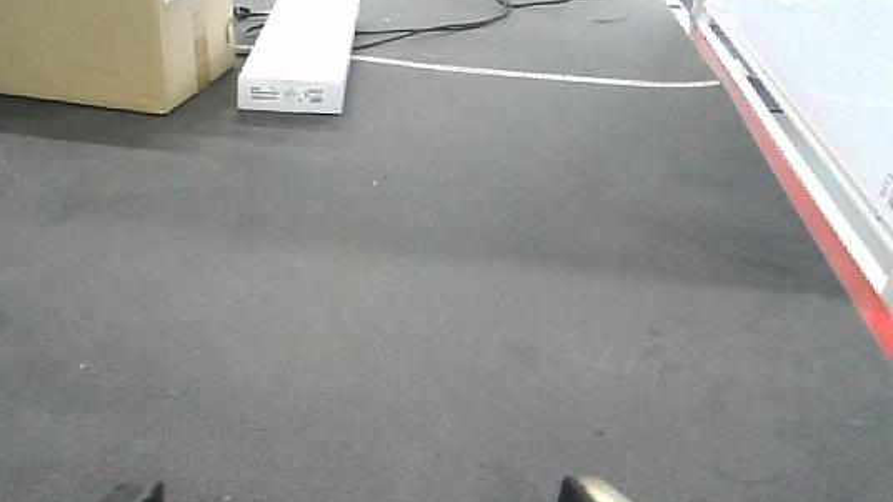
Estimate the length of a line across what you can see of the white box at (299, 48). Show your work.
Real span ≈ 13.7 cm
Opposite edges: (258, 42), (348, 57)
Span in the image = √((348 - 258)² + (57 - 42)²) = 91 px
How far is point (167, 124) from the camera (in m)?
1.041
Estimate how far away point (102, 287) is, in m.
0.701
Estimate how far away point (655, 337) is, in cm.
66.9
